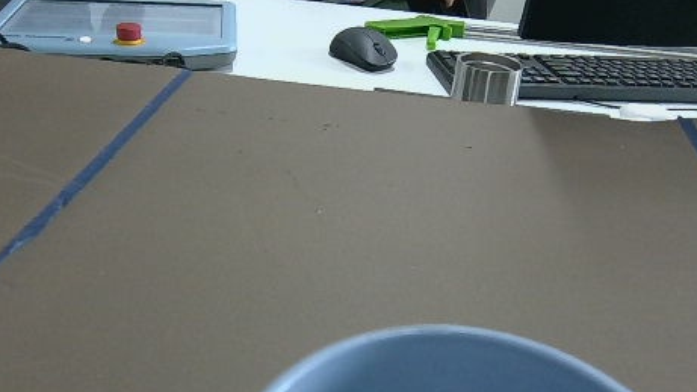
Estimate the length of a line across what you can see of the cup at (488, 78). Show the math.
True size ≈ 5.5 cm
Opposite edges: (454, 75), (519, 81)
Apparent size = √((519 − 454)² + (81 − 75)²) = 65 px
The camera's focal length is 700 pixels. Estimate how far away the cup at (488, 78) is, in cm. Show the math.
Depth = focal length × true size / apparent size = 700 × 5.5 / 65 = 59.2 cm
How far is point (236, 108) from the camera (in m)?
0.506
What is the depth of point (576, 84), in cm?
88.6
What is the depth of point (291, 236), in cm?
36.4
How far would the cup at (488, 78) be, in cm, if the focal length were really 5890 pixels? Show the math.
Depth = focal length × true size / apparent size = 5890 × 5.5 / 65 = 498.4 cm
